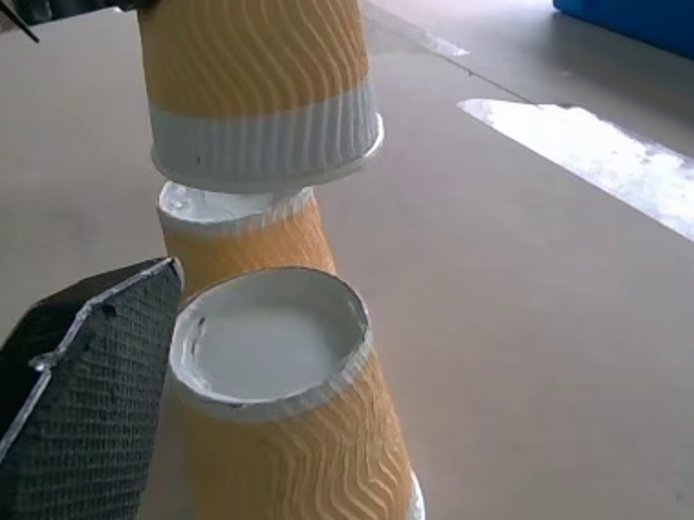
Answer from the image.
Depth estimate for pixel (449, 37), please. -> Around 562 millimetres.
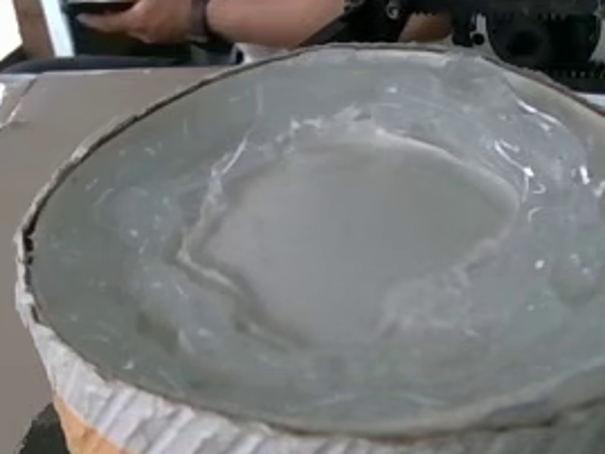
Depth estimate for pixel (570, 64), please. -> Around 238 millimetres.
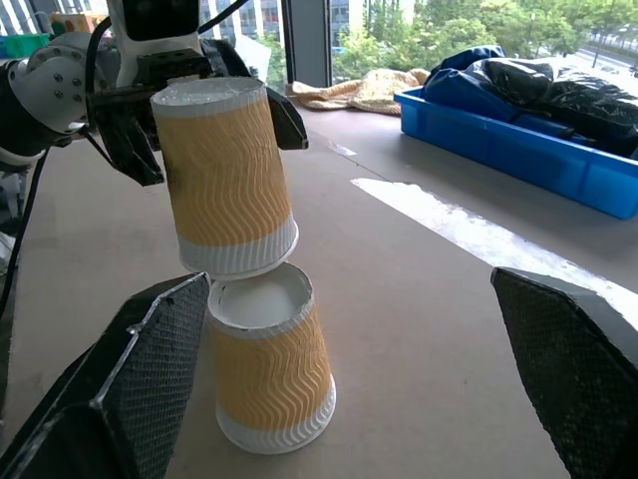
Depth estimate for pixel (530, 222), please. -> Around 380 millimetres.
